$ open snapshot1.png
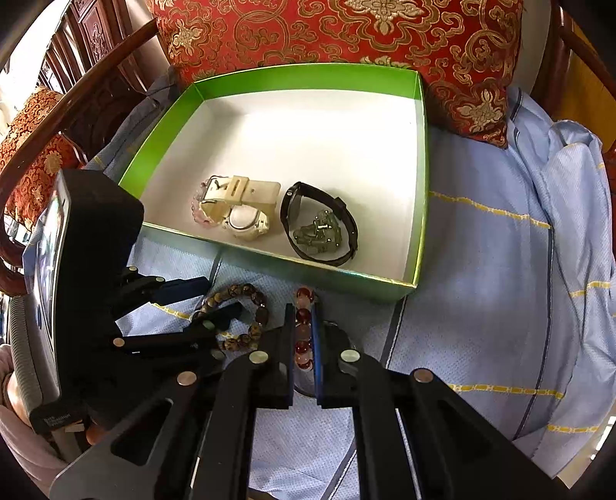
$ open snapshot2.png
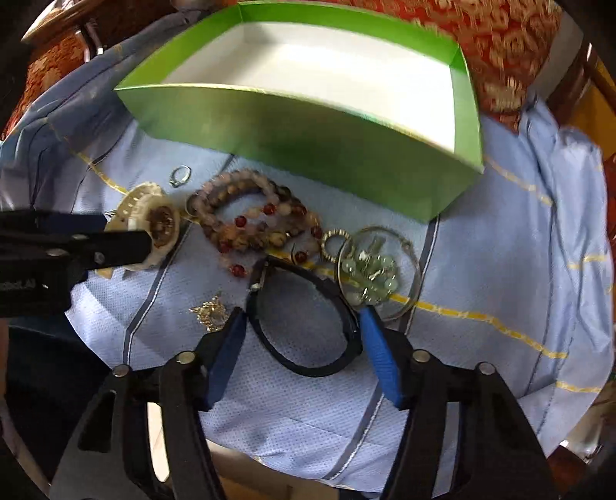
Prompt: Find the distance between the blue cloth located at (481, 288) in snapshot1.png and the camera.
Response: 15.3 cm

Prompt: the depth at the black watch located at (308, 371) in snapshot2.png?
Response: 12.7 cm

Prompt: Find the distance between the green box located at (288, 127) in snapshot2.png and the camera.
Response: 12.2 cm

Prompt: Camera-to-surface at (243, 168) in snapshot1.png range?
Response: 24.6 cm

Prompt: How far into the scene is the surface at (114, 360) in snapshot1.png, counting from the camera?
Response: 7.7 cm

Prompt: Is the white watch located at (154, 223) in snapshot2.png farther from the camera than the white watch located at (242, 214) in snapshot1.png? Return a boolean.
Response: False

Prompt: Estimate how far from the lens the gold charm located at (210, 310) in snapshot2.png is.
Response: 13.1 cm

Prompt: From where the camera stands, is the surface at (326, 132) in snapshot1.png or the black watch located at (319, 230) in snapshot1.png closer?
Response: The black watch located at (319, 230) in snapshot1.png

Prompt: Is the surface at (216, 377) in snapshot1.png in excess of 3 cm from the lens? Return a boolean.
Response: True

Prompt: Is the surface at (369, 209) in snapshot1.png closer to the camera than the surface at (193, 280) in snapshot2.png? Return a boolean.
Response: False

